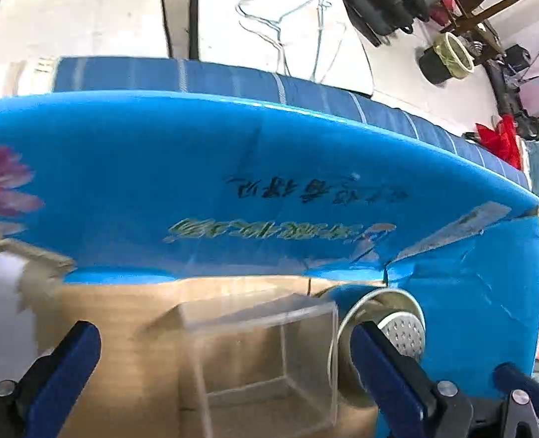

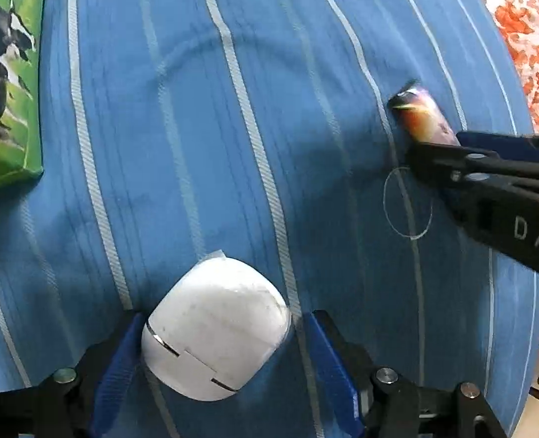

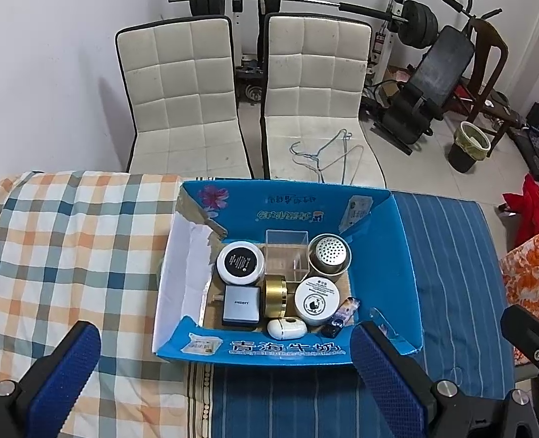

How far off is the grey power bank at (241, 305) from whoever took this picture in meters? 0.434 m
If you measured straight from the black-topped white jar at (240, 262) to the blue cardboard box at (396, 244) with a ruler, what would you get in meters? 0.245 m
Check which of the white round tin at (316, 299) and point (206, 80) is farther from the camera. point (206, 80)
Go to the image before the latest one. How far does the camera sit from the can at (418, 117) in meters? 0.117 m
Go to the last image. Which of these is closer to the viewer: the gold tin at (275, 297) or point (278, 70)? the gold tin at (275, 297)
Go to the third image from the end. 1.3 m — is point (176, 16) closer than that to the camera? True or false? true
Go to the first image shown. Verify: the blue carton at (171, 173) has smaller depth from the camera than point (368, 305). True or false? true
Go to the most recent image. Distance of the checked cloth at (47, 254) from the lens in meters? 0.470 m
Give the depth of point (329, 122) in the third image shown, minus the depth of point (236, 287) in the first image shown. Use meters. 0.998 m
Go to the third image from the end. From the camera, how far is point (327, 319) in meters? 0.162 m
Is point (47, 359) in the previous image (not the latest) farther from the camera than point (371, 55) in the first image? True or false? false
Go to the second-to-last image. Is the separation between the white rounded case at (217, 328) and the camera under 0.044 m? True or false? false
